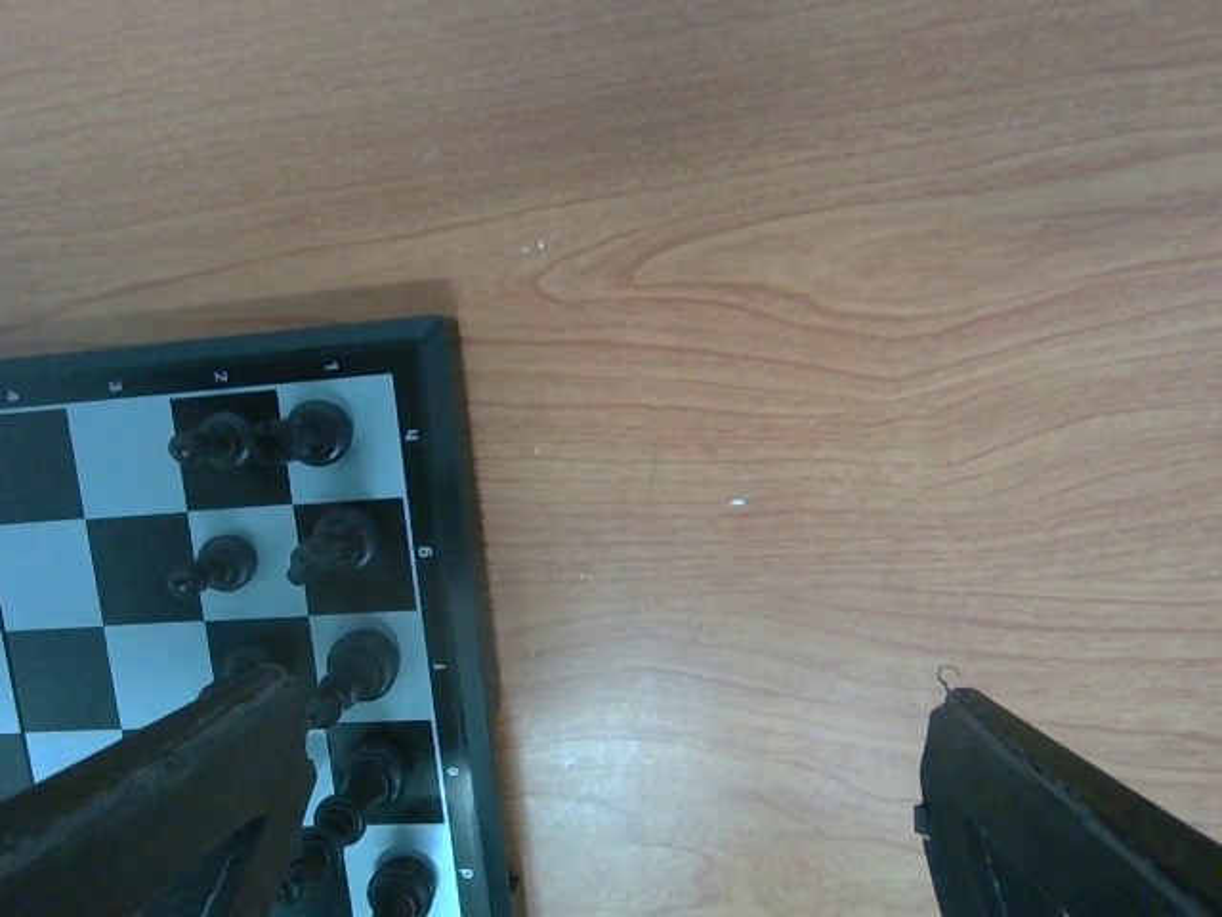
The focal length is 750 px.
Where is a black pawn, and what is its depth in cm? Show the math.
Position in the image: (226, 562)
Edge pixels: (209, 541), (215, 588)
Apparent size = √((215 - 209)² + (588 - 541)²) = 47 px
Actual size ≈ 1.3 cm
Depth = focal length × actual size / apparent size = 750 × 1.3 / 47 = 20.7 cm
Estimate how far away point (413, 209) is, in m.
0.205
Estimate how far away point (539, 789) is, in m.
0.225
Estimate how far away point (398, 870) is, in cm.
21.0
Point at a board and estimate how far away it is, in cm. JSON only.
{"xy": [107, 650], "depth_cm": 21.5}
